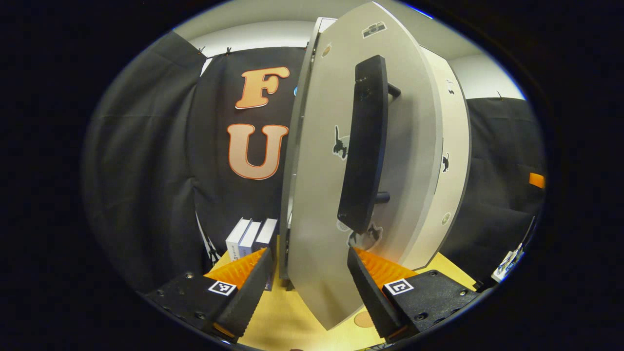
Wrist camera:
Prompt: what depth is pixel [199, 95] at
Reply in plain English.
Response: The camera is separated from pixel [199, 95] by 61.0 cm.

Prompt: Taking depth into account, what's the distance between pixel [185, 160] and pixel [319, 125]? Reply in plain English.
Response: The vector from pixel [185, 160] to pixel [319, 125] has a length of 79.3 cm.

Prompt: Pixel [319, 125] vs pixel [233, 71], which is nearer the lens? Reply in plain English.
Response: Looking at pixel [319, 125] and pixel [233, 71], what sits nearer the lens is pixel [319, 125].

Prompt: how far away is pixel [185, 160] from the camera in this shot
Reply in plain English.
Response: Pixel [185, 160] has a depth from the camera of 63.2 cm.

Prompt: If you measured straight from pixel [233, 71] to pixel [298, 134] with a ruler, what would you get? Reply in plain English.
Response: Going straight from pixel [233, 71] to pixel [298, 134] covers 85.4 cm.

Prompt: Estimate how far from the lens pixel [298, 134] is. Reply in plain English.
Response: Pixel [298, 134] sits 29.1 cm from the camera.

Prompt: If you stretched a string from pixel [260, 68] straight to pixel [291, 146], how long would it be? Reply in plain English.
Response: The distance of pixel [260, 68] from pixel [291, 146] is about 80.0 cm.

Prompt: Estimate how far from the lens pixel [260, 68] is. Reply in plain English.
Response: The distance between the lens and pixel [260, 68] is 66.5 cm.

